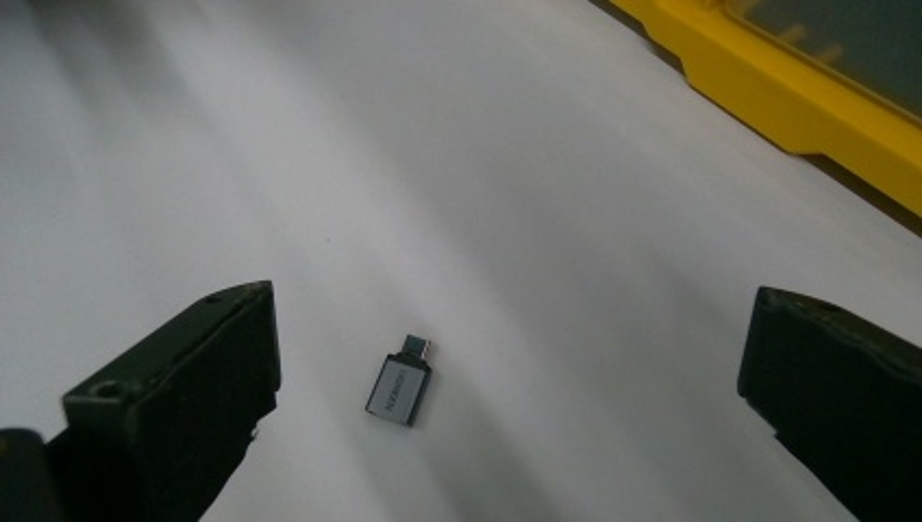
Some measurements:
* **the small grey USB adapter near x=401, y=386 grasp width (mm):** 15
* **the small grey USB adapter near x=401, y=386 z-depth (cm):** 14
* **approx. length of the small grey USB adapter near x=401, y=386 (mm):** 26
